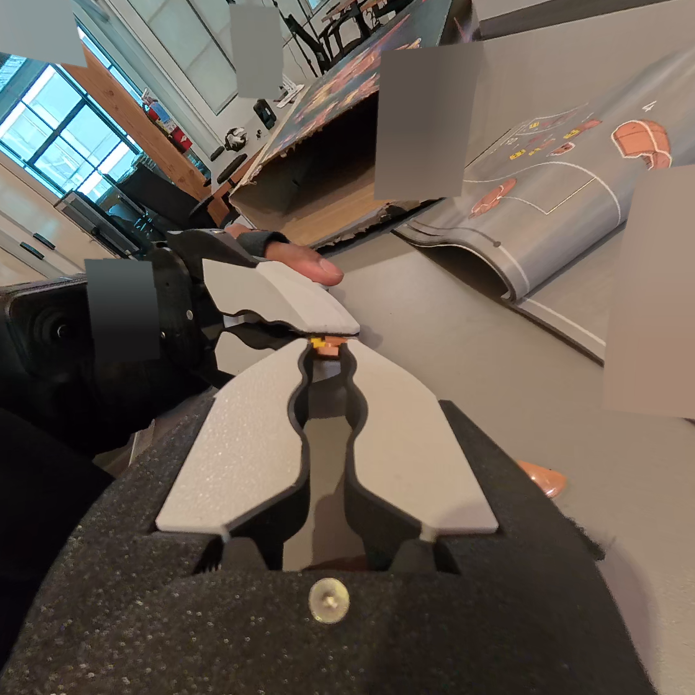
<question>I'm trying to figure out how much farther back point <60, 400> is than the open instruction booklet located at <557, 209>. Any idea? A rough figure will do. Spell it out.</question>
<answer>Fifteen centimetres</answer>
<question>In this photo, does the orange brick located at <328, 352> lie less than 8 centimetres from the point the shot was taken from?</question>
<answer>No</answer>
<question>Point <37, 165> or the open cardboard box located at <317, 184>, farther from camera?</question>
<answer>Point <37, 165></answer>
